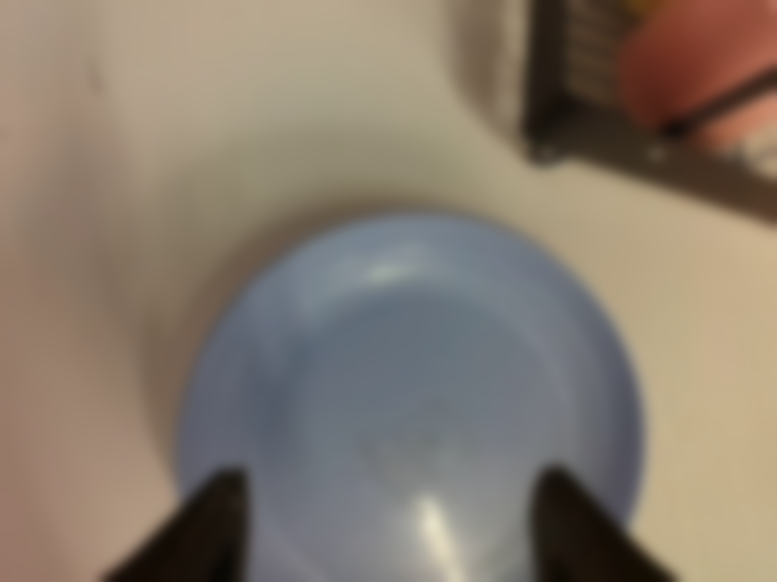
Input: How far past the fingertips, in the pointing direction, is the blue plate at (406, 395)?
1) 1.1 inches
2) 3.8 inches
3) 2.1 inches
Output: 2
